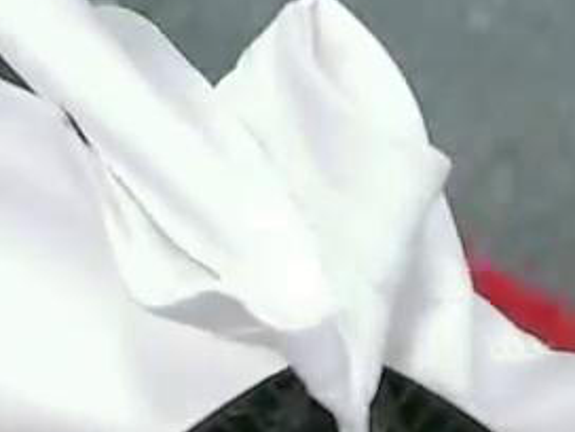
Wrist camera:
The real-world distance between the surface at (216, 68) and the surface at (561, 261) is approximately 16.3 cm.
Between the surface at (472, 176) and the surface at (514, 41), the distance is 6.5 cm.
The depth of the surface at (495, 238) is 38.9 cm.
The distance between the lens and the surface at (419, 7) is 39.7 cm.
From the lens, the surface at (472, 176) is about 39.1 cm away.
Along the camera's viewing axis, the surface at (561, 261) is 39.8 cm out.
